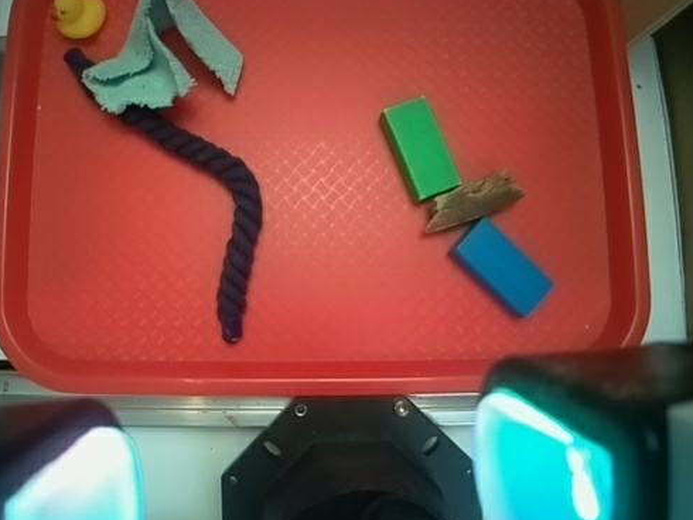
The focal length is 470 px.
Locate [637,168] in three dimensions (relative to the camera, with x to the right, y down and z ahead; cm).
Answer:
(18.6, -5.8, 30.1)

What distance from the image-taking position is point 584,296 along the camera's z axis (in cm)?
30.7

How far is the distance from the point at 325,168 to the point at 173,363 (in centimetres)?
15.6

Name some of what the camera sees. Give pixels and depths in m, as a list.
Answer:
- chip (471, 202): 0.290 m
- blue block (501, 267): 0.291 m

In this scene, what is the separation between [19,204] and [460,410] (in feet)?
1.004

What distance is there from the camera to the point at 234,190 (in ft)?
0.933

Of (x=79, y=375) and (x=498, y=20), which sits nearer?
(x=79, y=375)

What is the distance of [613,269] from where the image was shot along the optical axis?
308 mm

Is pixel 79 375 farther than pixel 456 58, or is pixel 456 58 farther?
pixel 456 58

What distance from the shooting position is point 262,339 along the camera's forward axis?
0.946ft

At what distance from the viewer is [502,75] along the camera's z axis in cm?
31.4

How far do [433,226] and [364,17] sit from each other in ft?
0.489

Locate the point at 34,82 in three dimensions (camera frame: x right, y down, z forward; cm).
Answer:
(-20.5, -11.8, 28.5)

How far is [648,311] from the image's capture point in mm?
297

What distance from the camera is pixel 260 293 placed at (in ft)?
0.953

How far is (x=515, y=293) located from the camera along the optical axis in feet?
0.954

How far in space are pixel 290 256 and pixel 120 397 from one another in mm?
138
